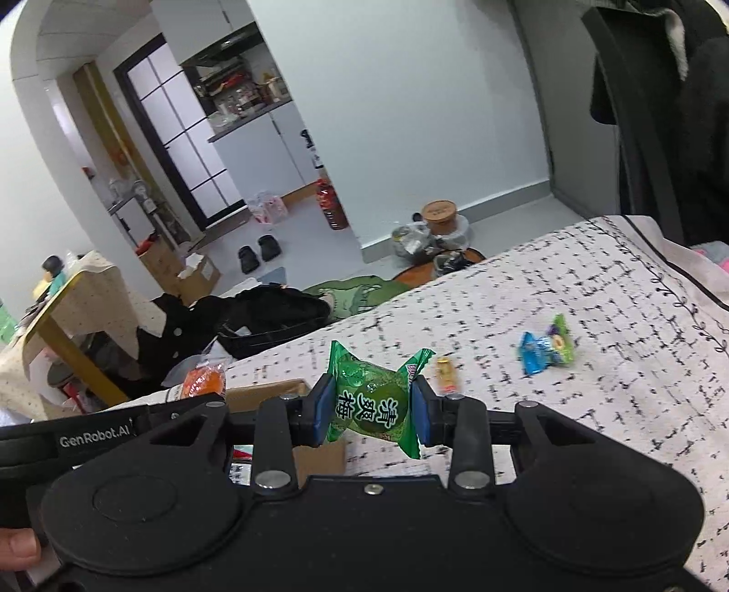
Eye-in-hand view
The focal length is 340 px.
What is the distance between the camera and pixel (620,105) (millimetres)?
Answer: Roughly 328 millimetres.
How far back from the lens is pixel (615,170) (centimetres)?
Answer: 86.4 centimetres or so.
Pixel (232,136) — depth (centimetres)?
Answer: It's roughly 212.0 centimetres from the lens.
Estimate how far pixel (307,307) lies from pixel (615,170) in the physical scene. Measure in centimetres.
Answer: My estimate is 118.5 centimetres.
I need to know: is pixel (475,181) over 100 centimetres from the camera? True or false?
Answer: true
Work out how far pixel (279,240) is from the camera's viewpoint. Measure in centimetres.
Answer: Pixel (279,240) sits about 206.0 centimetres away.
